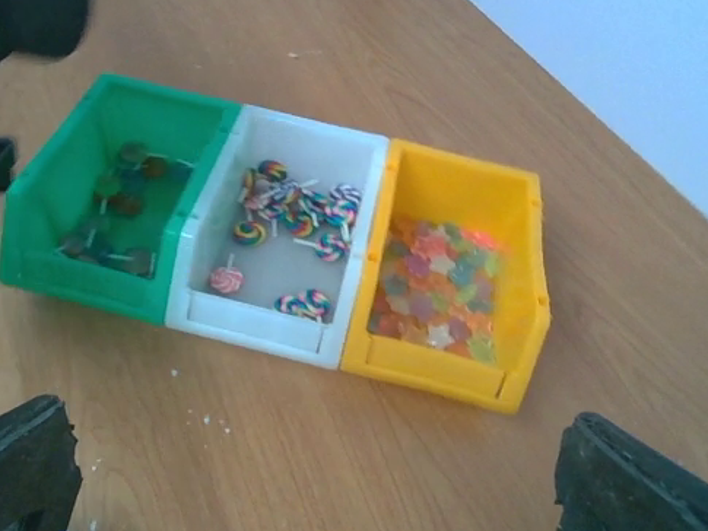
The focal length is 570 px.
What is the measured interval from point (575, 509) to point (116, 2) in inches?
28.53

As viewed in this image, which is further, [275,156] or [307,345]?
[275,156]

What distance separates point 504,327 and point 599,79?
0.37 metres

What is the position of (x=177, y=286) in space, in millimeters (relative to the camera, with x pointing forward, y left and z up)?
(371, 116, -14)

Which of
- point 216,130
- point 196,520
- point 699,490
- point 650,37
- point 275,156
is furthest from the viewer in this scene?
point 650,37

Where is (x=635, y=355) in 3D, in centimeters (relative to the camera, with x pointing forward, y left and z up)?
(46.3, -21.9, -7.0)

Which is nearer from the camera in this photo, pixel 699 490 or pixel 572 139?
pixel 699 490

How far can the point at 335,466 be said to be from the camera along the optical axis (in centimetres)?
37.3

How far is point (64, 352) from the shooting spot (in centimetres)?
38.5

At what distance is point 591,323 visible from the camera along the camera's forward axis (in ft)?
1.56

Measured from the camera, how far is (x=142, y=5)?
0.65m

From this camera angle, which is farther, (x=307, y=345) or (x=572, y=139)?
(x=572, y=139)

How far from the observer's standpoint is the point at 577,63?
2.151 ft

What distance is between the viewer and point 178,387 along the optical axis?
1.263 feet

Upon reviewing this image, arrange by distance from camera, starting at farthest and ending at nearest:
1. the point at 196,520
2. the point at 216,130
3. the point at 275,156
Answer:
the point at 275,156
the point at 216,130
the point at 196,520

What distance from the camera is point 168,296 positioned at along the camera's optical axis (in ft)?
1.22

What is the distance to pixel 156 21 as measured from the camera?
24.91 inches

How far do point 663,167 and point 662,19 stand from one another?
145mm

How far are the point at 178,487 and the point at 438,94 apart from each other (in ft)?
1.55

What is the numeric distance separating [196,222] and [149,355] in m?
0.10

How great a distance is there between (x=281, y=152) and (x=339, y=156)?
1.94 inches

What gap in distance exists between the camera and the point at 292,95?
0.59m

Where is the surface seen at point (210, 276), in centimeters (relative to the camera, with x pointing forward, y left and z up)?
(43.1, 10.9, -0.8)
